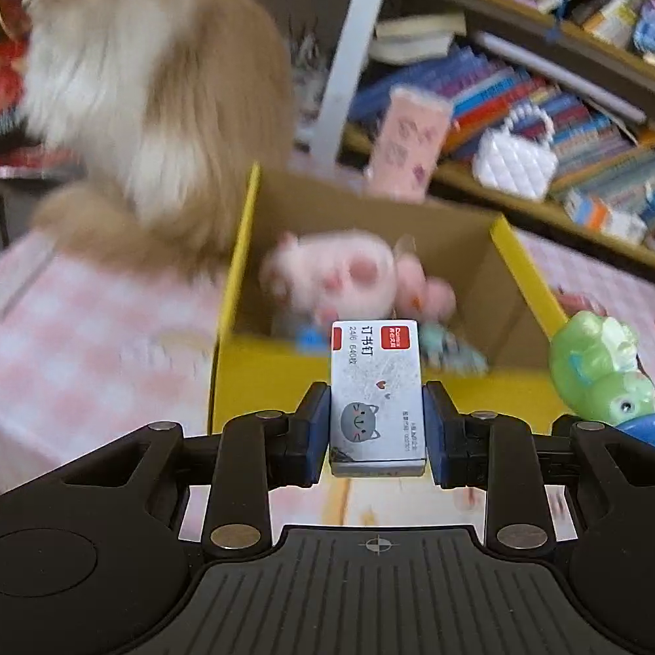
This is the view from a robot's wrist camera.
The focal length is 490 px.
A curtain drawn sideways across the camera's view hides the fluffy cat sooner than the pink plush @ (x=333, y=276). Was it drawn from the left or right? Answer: Left.
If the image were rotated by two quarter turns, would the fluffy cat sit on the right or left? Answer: Right.
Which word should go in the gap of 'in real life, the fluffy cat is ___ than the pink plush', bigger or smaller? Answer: Bigger.
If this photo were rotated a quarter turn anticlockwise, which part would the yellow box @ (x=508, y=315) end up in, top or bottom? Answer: Top.
